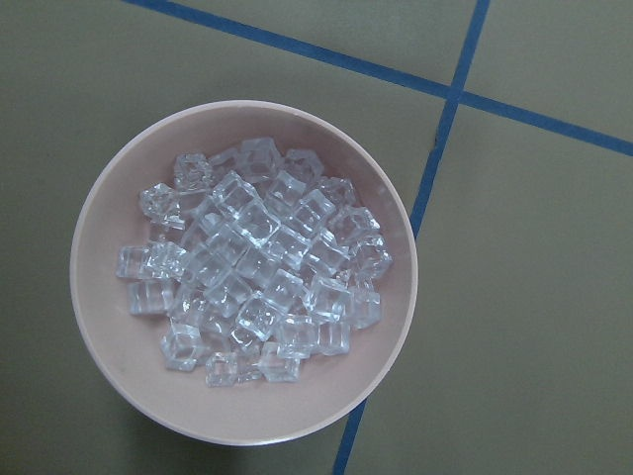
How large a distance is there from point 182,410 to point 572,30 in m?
0.39

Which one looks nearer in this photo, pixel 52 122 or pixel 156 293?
pixel 156 293

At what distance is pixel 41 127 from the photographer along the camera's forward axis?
35.4cm

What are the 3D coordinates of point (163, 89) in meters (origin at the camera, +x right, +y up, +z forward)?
(-0.119, 0.113, 0.353)

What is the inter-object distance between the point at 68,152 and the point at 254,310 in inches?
7.72

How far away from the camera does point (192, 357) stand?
313 millimetres

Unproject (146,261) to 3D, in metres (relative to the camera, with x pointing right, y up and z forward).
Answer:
(-0.114, -0.017, 0.306)

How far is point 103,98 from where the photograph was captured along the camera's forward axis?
1.158ft

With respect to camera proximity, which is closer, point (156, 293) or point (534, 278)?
point (156, 293)

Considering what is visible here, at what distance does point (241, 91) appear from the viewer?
0.35 meters

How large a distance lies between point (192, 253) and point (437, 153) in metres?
0.20

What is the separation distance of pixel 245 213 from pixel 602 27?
31.0cm

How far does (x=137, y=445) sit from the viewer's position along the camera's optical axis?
36.8 cm

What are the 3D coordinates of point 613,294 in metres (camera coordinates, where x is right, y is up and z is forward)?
(0.237, -0.047, 0.366)

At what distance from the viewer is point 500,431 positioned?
372 millimetres

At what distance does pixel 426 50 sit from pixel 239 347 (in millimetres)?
262

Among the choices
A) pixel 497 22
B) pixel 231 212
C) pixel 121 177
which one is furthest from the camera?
pixel 497 22

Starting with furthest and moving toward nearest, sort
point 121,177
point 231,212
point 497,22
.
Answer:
1. point 497,22
2. point 231,212
3. point 121,177

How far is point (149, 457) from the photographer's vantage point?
36.9 centimetres

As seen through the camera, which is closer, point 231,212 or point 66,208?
point 231,212

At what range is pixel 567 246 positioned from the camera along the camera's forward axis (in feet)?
1.19

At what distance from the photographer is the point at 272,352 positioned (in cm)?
31.5

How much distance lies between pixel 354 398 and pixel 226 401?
0.297 ft
